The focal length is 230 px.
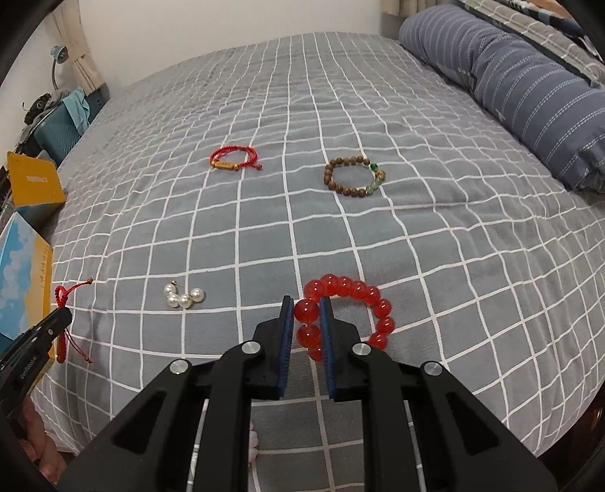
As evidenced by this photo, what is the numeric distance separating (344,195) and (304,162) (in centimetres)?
6.8

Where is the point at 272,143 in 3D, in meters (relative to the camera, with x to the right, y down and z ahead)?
(-0.050, -0.142, 0.297)

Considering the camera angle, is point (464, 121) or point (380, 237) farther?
point (464, 121)

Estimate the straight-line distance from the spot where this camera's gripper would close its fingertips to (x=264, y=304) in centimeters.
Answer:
5.6

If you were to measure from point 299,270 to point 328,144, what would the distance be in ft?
0.601

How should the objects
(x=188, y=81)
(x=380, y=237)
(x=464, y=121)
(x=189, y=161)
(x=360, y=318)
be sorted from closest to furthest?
(x=360, y=318) → (x=380, y=237) → (x=189, y=161) → (x=464, y=121) → (x=188, y=81)

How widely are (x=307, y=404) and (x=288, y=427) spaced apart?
2.2 centimetres

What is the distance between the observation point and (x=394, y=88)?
432 mm

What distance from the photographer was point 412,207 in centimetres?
21.2

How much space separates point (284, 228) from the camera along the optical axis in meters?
0.207

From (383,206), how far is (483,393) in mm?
194

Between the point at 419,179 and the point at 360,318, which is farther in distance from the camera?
the point at 419,179

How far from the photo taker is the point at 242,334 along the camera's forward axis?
159mm

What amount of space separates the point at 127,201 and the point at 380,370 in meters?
0.370

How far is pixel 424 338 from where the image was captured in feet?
0.485

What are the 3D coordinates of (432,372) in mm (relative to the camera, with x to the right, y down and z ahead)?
(39, 39, 57)

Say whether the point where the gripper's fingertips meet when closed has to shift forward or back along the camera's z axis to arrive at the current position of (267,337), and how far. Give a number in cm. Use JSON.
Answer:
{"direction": "back", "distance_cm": 4.7}

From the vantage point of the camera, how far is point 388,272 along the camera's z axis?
0.178 m

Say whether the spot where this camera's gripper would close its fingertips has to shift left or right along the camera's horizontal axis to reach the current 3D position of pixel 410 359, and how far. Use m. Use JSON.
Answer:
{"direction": "right", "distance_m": 0.071}

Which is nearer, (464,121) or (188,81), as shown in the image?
(464,121)

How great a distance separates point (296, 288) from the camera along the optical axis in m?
0.177

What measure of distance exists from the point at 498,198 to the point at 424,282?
0.162 metres

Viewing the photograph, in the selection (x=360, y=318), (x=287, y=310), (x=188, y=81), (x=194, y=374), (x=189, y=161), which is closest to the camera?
(x=194, y=374)

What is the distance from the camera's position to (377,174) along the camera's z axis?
0.237 meters

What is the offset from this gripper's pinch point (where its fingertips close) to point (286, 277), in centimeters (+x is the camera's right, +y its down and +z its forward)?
(-1.9, -1.2, 5.3)

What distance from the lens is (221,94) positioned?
1.587 feet

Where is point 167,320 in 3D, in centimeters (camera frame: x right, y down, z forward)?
(-12.1, 6.3, 16.5)
